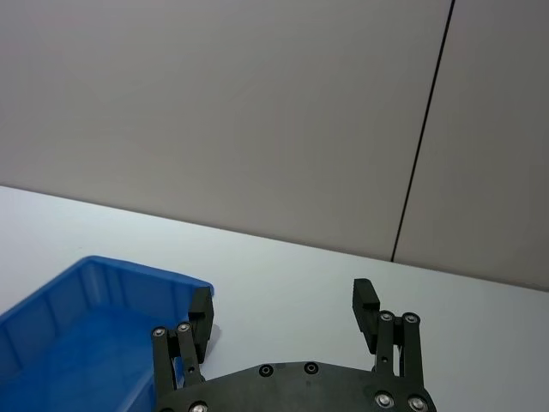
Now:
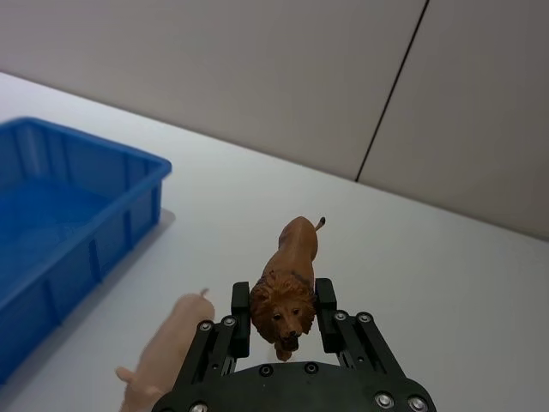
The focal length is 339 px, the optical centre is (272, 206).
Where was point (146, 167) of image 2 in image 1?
[190, 291]
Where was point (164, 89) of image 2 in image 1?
[200, 197]
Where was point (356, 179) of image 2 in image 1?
[392, 259]
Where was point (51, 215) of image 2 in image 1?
[113, 344]
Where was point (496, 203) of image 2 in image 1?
[546, 269]
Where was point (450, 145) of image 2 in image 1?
[482, 218]
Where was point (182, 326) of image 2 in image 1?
out of view
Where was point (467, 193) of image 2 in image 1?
[511, 262]
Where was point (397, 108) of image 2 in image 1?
[420, 190]
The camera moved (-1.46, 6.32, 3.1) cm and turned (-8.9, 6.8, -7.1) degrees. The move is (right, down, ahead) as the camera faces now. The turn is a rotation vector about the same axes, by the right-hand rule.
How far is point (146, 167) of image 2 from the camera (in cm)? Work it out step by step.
Match in image 1: (190, 291)
Lens distortion: small
Corrected for the turn = (190, 291) rotated by (8.9, -6.8, 7.1) degrees = (142, 226)
Disparity in y = 226 - 167 = 59 px
Pixels from centre = 226 - 206 = 20 px
Depth = (focal length * move down - pixels from centre * move ahead) / disparity = (339 * 6.32 - 20 * 3.1) / 59 = (2142.48 - 62) / 59 = 2080.48 / 59 = 35.3 cm
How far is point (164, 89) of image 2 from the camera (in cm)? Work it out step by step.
Match in image 1: (200, 197)
Lens distortion: small
Corrected for the turn = (200, 197) rotated by (8.9, -6.8, 7.1) degrees = (160, 131)
Disparity in y = 131 - 89 = 42 px
Pixels from centre = 131 - 206 = -75 px
Depth = (focal length * move down - pixels from centre * move ahead) / disparity = (339 * 6.32 - (-75) * 3.1) / 42 = (2142.48 - (-232.5)) / 42 = 2374.98 / 42 = 56.5 cm
